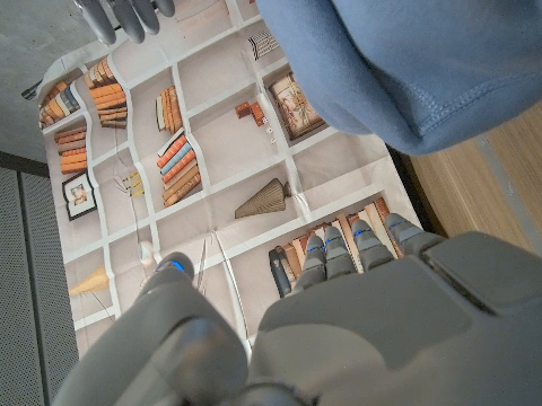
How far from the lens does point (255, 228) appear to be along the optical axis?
529 mm

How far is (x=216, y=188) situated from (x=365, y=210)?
33.1 cm

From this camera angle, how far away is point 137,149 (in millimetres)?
672

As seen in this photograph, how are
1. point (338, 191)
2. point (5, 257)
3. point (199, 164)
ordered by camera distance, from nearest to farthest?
point (338, 191) → point (199, 164) → point (5, 257)

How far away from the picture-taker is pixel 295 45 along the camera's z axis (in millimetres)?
129

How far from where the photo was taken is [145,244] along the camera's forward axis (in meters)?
0.618

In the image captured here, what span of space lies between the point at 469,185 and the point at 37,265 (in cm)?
160.1

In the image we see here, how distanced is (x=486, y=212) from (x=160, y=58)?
773 millimetres

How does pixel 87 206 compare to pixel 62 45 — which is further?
pixel 62 45

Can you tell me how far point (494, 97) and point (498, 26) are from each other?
0.044 m

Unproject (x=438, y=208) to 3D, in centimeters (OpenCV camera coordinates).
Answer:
(29.2, 0.8, 40.5)

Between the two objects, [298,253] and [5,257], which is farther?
[5,257]

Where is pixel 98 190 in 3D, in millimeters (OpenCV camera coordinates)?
(-438, -28, 699)

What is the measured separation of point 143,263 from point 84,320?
201 mm

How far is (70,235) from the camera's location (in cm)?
70.4

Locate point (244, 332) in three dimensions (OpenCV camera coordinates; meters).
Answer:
(-0.050, 0.236, 0.493)

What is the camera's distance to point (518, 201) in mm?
214

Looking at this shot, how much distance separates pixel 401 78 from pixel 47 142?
3.204 ft

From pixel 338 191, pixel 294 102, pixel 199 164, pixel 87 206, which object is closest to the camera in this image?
pixel 338 191

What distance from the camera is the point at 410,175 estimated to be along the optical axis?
1.512 feet

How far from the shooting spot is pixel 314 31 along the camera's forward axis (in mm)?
117

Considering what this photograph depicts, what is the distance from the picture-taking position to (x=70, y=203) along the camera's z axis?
0.722 meters

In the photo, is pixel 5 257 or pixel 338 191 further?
pixel 5 257
